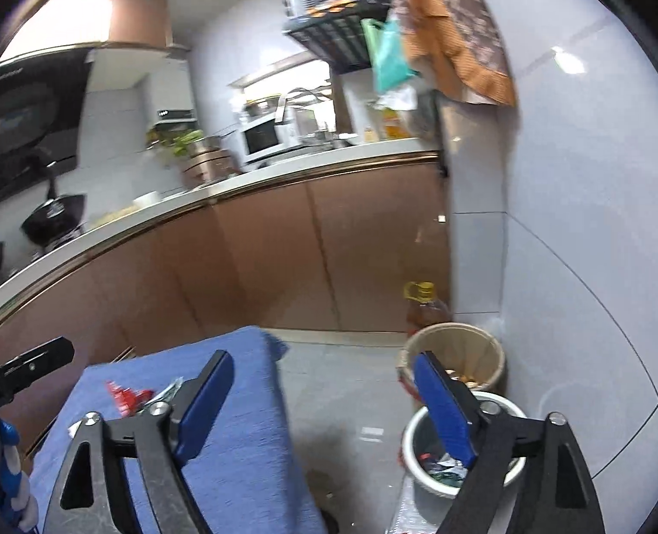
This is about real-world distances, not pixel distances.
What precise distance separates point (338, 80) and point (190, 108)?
95.1 cm

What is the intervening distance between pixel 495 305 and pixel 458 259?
19.0cm

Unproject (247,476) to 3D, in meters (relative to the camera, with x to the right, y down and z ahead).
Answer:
(-0.096, 0.247, 0.231)

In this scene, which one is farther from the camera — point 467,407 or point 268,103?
point 268,103

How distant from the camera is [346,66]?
3.409 ft

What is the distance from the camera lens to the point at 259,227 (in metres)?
1.017

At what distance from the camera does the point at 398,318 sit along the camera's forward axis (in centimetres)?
98.6

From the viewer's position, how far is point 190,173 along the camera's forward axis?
4.237 ft

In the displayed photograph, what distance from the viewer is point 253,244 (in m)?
1.061

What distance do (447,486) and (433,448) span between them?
0.610ft

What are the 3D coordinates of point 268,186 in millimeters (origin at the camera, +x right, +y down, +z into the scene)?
(-221, -301, 934)

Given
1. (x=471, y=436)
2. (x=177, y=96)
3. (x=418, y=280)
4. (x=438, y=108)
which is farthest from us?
(x=177, y=96)

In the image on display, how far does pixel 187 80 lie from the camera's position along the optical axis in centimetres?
124.0

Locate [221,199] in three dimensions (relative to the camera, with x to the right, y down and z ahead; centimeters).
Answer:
(-44.7, -28.7, 102.2)

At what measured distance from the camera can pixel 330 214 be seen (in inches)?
35.66

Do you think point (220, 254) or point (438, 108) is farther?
point (220, 254)

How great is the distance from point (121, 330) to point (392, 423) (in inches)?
35.80

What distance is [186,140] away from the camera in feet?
3.997

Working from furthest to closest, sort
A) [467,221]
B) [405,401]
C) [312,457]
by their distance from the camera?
[405,401] → [312,457] → [467,221]

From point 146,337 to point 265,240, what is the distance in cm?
58.6

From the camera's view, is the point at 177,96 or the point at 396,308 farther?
the point at 177,96

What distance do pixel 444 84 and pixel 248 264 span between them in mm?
981

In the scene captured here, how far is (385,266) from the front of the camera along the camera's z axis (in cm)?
91.7
